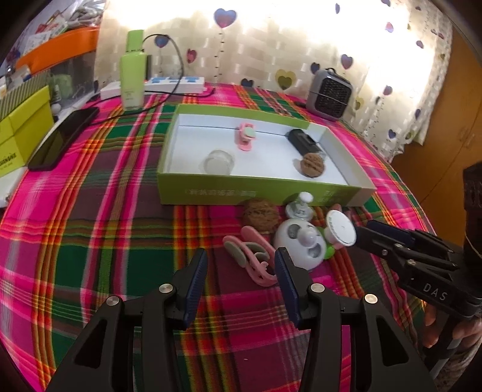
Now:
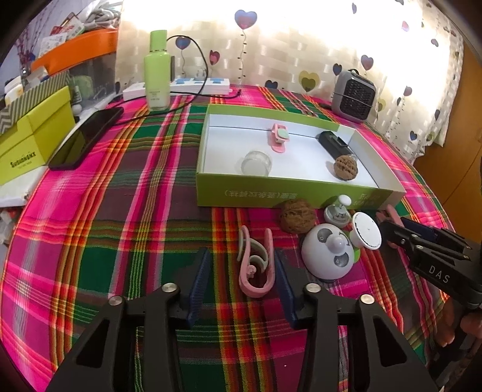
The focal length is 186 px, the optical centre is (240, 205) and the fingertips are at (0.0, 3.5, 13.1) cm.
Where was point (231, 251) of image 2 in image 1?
[191, 247]
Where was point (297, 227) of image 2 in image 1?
[260, 226]
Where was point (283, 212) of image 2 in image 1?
[247, 210]
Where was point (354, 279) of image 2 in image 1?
[318, 276]
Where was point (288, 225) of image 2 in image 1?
[251, 223]
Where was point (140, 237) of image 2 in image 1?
[109, 234]
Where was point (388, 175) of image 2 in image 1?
[358, 172]
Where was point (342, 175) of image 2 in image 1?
[309, 172]
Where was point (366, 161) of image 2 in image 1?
[336, 159]
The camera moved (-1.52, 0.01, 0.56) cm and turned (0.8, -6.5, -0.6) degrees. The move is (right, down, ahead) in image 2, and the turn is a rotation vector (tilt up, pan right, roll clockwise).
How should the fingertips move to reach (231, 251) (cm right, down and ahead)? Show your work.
Match in image 1: (191, 247)
Lens distortion: small
Without the rotation = (191, 247) rotated by (-0.8, 6.5, 0.6) degrees = (212, 248)
Parallax in x = 212 - 231 = -19 px
Pixels from centre = 212 - 240 = -28 px
Depth = (focal length × move right - pixels from centre × move ahead) / parallax = (186 × (-1.52) - (-28) × 0.56) / (-19) = (-282.72 - (-15.68)) / (-19) = -267.04 / (-19) = 14.1 cm
Right of the camera = (x - centre x) × depth / focal length = (231 - 240) × 14.1 / 186 = -0.7 cm
Down from the camera = (y - centre y) × depth / focal length = (251 - 205) × 14.1 / 186 = 3.5 cm
Offset = (right, down, depth) - fingertips = (-0.7, 3.5, 14.1) - (0.0, 3.5, 13.1) = (-0.7, 0.0, 1.0) cm
Is that point where the fingertips would close? maybe
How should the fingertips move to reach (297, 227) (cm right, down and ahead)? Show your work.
Match in image 1: (260, 226)
Lens distortion: too large to triangulate
Depth ≈ 13.6 cm
Right of the camera ≈ 4.3 cm
Down from the camera ≈ 1.7 cm
Offset = (right, down, depth) - fingertips = (4.3, 1.7, 13.6) - (0.0, 3.5, 13.1) = (4.3, -1.8, 0.5) cm
Is that point where the fingertips would close? maybe
